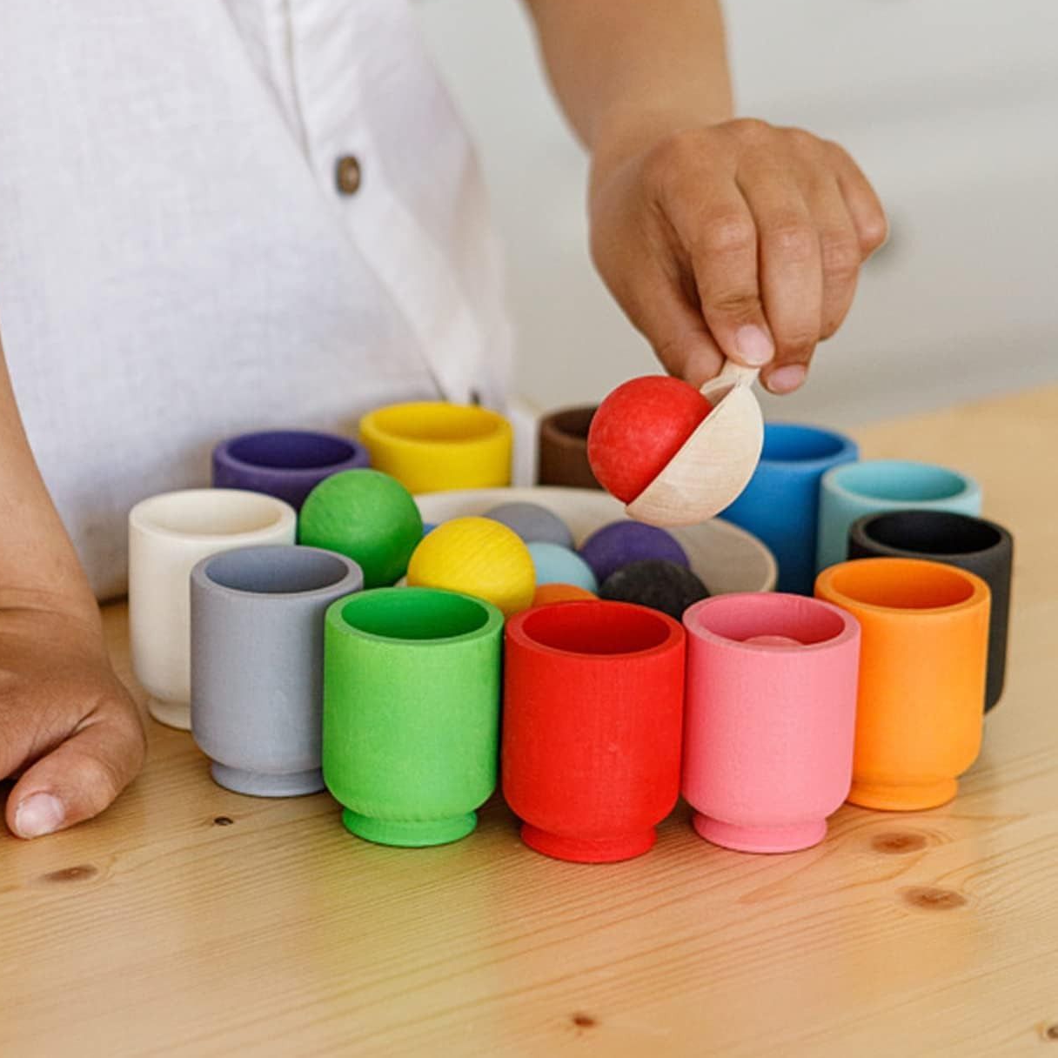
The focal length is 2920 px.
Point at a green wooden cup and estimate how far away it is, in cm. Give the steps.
Location: (412, 713)
Edge pixels: (410, 846), (415, 587)
Size in the image = √((415 − 410)² + (846 − 587)²) = 259 px
Actual size ≈ 6.1 cm
Distance = focal length × actual size / size in the image = 2920 × 6.1 / 259 = 68.8 cm
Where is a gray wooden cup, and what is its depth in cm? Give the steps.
Location: (264, 664)
Edge pixels: (254, 794), (272, 546)
Size in the image = √((272 − 254)² + (794 − 546)²) = 249 px
Actual size ≈ 6.0 cm
Distance = focal length × actual size / size in the image = 2920 × 6.0 / 249 = 70.4 cm
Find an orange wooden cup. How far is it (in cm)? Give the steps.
Location: (914, 676)
Edge pixels: (911, 561), (919, 806)
Size in the image = √((919 − 911)² + (806 − 561)²) = 245 px
Actual size ≈ 6.0 cm
Distance = focal length × actual size / size in the image = 2920 × 6.0 / 245 = 71.5 cm
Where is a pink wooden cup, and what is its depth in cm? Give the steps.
Location: (768, 718)
Edge pixels: (760, 853), (776, 592)
Size in the image = √((776 − 760)² + (853 − 592)²) = 261 px
Actual size ≈ 6.2 cm
Distance = focal length × actual size / size in the image = 2920 × 6.2 / 261 = 69.4 cm
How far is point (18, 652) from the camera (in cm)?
72.8
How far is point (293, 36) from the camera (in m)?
0.899
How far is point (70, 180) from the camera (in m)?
0.869
